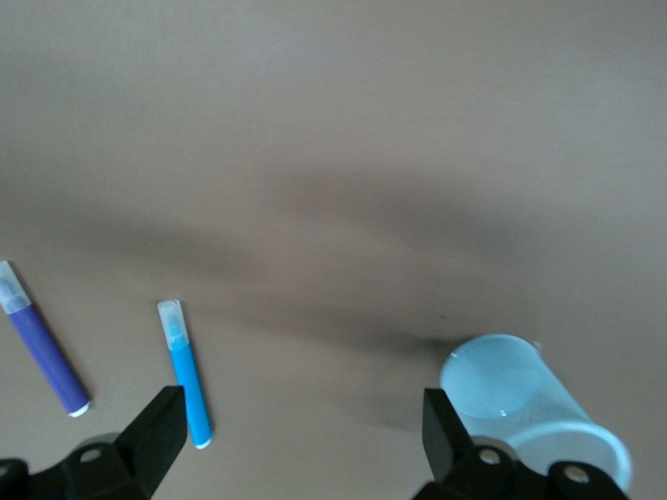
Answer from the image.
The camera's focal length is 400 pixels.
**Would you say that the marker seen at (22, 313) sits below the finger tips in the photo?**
no

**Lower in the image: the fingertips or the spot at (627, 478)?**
the spot at (627, 478)

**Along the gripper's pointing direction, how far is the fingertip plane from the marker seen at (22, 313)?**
0.125 metres

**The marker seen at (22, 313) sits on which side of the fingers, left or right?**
left

